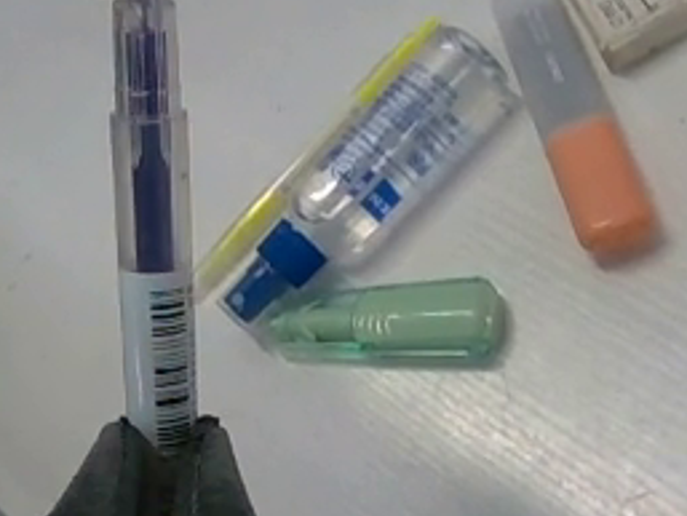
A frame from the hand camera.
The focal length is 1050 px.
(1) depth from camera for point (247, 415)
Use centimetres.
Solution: ~38.3 centimeters
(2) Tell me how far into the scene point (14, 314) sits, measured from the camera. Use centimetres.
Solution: ~45.1 centimeters
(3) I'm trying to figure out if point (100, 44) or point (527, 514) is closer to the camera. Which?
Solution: point (527, 514)
